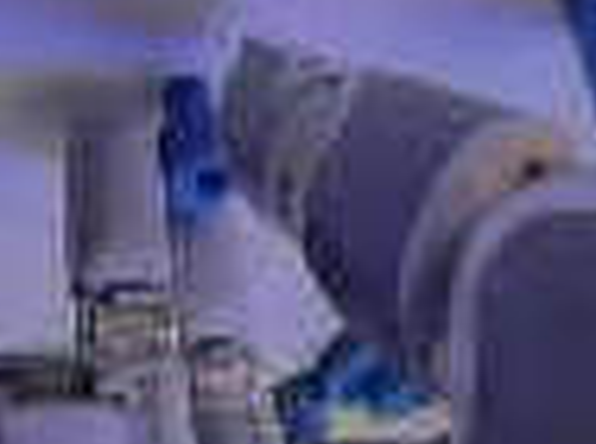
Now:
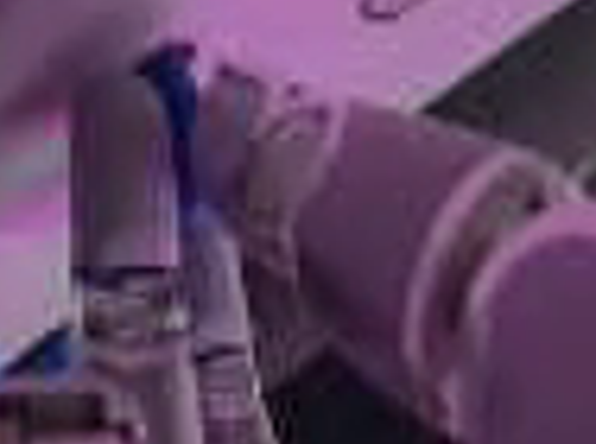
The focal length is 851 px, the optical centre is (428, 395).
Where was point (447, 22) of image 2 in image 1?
out of view
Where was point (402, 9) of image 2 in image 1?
out of view
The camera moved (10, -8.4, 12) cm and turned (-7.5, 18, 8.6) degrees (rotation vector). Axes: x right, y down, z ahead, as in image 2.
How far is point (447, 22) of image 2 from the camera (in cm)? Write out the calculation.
In image 1: out of view, so can't triangulate
Depth ~ 19.6 cm
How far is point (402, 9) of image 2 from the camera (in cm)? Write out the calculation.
In image 1: out of view, so can't triangulate
Depth ~ 16.9 cm
